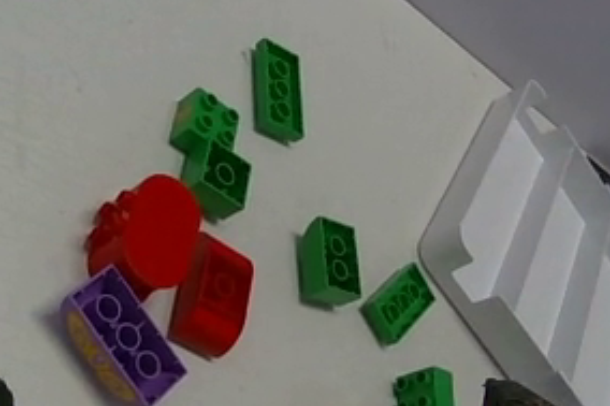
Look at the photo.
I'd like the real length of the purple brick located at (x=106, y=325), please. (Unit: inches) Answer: 2.5
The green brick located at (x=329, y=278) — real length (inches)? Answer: 2.2
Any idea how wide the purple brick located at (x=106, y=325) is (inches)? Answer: 1.5
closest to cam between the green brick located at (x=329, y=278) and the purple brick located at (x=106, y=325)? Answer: purple brick
